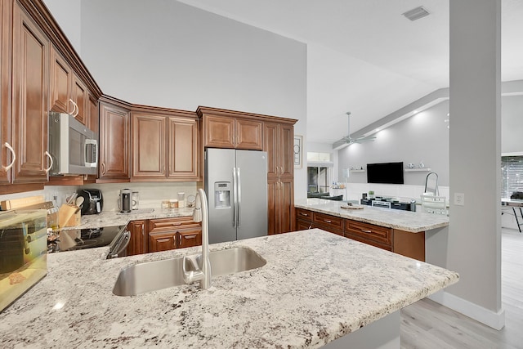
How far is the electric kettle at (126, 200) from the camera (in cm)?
282.2
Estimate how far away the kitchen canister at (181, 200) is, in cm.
323.8
